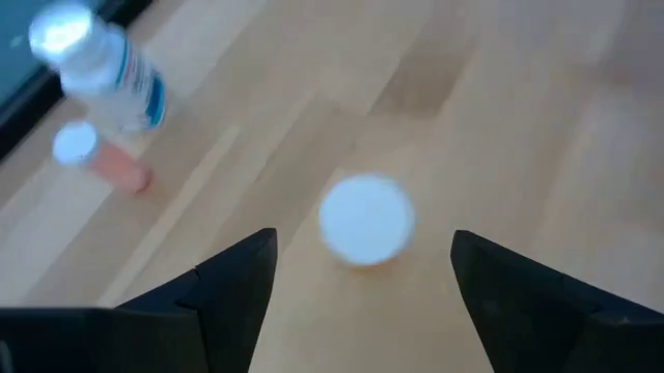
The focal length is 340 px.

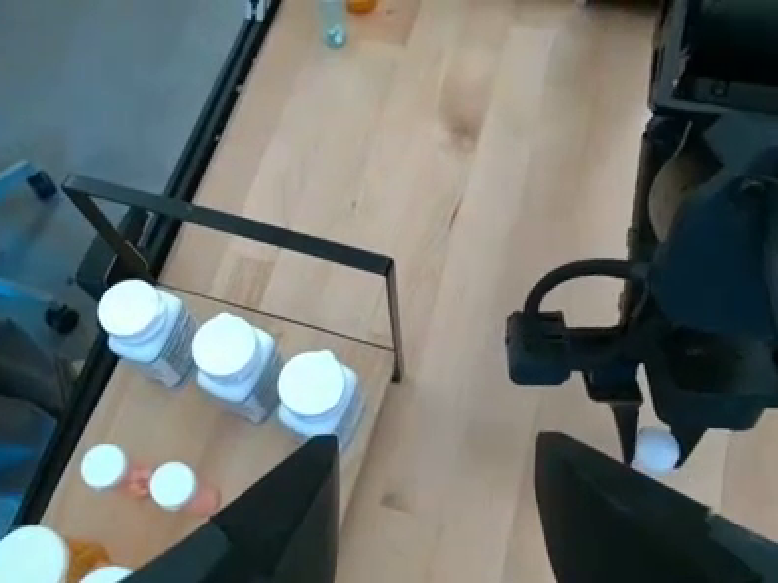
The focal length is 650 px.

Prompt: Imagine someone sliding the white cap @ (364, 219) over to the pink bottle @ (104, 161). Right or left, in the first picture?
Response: left

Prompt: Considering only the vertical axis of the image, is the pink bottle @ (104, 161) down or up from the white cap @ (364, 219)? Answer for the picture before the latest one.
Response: up

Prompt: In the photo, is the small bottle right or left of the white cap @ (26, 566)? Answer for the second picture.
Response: right

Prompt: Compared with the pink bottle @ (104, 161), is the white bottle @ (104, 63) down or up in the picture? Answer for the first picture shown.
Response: up

